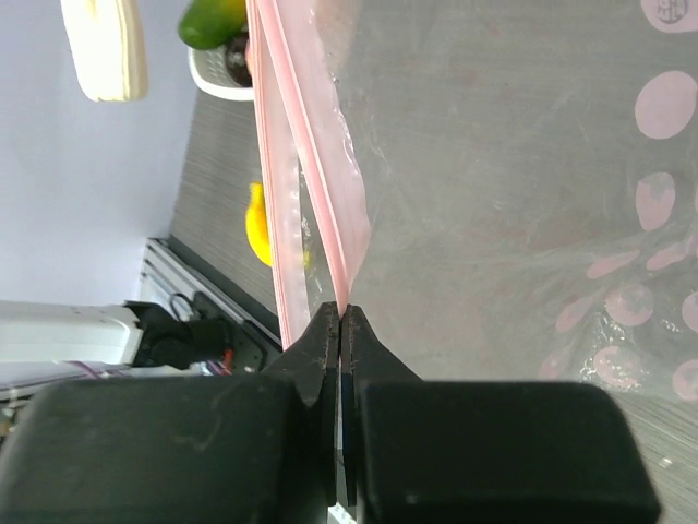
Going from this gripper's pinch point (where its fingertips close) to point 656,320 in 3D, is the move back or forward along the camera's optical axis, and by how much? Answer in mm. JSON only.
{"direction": "forward", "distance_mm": 139}

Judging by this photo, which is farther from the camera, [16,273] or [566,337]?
[16,273]

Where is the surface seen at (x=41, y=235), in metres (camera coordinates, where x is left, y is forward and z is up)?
(0.510, 0.698, 0.043)

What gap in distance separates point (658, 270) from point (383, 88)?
0.984ft

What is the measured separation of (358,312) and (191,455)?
0.328ft

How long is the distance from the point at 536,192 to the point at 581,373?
5.67 inches

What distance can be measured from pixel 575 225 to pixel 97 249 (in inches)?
30.34

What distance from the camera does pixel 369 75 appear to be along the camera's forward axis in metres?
0.456

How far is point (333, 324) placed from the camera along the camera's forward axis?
11.8 centimetres

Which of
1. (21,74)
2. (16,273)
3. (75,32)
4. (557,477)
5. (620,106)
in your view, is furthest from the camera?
(16,273)

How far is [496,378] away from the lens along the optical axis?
1.189ft

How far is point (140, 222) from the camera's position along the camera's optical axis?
0.801 metres

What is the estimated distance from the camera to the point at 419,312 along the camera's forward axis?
16.20 inches

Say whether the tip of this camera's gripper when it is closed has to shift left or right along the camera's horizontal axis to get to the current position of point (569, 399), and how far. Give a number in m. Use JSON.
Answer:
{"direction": "right", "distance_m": 0.020}

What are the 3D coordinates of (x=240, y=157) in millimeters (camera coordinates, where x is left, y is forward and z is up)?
(161, 622, 151)

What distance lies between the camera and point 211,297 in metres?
0.663

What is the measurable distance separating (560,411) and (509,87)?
1.248 ft

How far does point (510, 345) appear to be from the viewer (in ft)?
1.161

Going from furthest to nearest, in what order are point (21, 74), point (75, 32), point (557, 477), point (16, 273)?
point (16, 273), point (21, 74), point (75, 32), point (557, 477)

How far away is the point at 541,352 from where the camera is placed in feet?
1.110

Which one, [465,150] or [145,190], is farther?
[145,190]

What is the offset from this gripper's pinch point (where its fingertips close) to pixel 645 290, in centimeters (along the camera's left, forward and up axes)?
(-20.7, 14.3, -0.2)

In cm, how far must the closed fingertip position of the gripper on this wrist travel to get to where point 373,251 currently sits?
30.0

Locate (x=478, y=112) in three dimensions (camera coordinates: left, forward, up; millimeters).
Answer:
(-113, 376, 131)

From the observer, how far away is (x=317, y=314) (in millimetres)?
127

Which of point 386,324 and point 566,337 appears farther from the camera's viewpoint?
point 386,324

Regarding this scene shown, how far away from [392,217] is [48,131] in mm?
571
